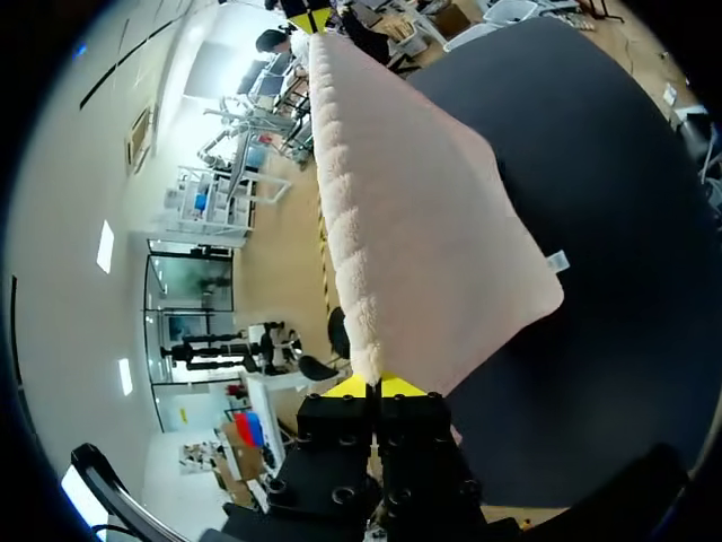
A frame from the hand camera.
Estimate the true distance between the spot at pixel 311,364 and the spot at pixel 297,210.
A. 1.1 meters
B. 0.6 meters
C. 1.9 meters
C
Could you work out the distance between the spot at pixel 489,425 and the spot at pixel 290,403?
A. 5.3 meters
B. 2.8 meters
B
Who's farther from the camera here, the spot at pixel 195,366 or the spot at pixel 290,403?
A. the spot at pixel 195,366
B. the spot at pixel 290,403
B
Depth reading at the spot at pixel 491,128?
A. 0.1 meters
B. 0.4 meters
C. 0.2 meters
B
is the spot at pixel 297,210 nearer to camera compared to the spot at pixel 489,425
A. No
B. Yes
A
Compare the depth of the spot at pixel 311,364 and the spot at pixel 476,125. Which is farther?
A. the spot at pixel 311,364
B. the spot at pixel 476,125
A
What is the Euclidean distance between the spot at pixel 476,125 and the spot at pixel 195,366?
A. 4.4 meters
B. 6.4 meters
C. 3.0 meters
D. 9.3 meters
C
